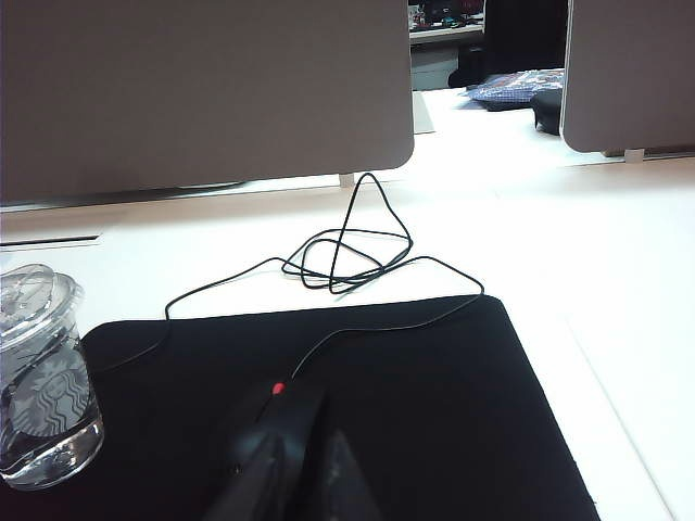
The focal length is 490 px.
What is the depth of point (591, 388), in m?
0.32
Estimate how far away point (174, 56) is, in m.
0.66
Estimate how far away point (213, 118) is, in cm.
69.4
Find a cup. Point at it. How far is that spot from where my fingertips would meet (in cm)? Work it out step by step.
Where the fingertips would meet: pixel (307, 451), depth ≈ 9.6 cm
Cup: pixel (43, 380), depth ≈ 26.7 cm
Forward = object depth - fingertip depth = 26.7 - 9.6 = 17.1 cm
Right of the fingertips ≈ -15.8 cm
Down from the fingertips ≈ 2.8 cm
Distance = sqrt(forward^2 + right^2 + down^2) = sqrt(17.1^2 + (-15.8)^2 + 2.8^2) = 23.4 cm
